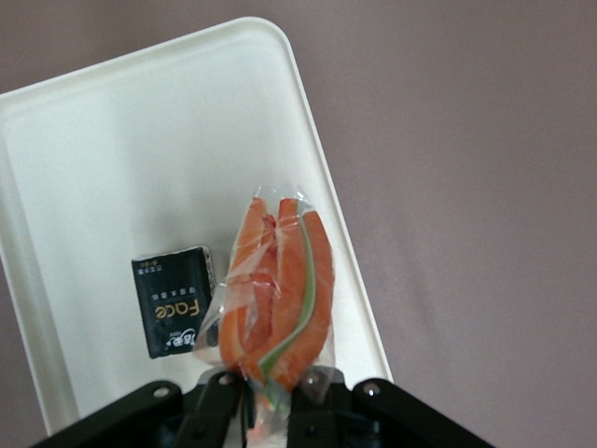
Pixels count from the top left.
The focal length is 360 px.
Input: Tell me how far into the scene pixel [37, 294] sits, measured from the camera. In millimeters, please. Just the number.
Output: 290
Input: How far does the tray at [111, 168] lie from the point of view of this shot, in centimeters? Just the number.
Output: 29.0
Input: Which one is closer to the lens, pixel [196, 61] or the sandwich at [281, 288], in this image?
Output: sandwich at [281, 288]
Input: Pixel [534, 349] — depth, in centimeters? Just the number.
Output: 27.8
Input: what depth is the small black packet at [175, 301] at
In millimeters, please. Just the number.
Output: 257
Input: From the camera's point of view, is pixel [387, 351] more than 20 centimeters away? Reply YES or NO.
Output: YES.
